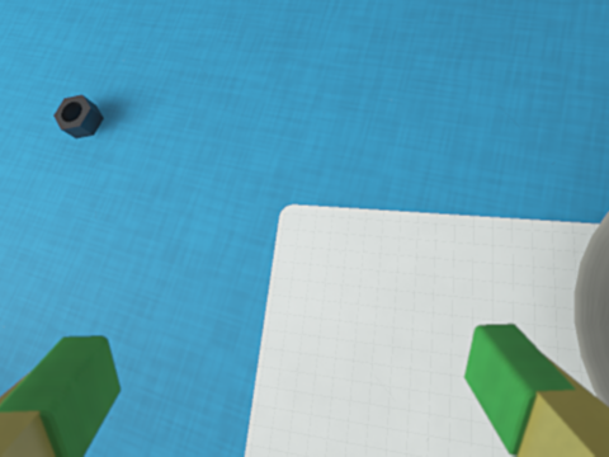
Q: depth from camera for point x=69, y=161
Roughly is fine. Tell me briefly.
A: In camera coordinates, point x=69, y=161 has a depth of 26 cm.
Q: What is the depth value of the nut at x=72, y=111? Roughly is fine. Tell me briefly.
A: The depth of the nut at x=72, y=111 is 26 cm.
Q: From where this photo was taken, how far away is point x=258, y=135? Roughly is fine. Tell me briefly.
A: In camera coordinates, point x=258, y=135 has a depth of 23 cm.
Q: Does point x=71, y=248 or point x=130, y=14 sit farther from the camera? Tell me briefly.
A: Between point x=71, y=248 and point x=130, y=14, the object deeper in the scene is point x=130, y=14.
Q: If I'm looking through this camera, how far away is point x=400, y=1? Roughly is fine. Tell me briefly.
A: The distance between the lens and point x=400, y=1 is 24 cm.
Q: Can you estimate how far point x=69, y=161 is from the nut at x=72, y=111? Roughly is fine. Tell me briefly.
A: The real-world distance between the nut at x=72, y=111 and point x=69, y=161 is approximately 4 cm.
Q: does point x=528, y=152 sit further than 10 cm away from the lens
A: yes
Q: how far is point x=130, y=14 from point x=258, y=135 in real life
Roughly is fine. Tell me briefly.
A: Point x=258, y=135 and point x=130, y=14 are 16 cm apart.
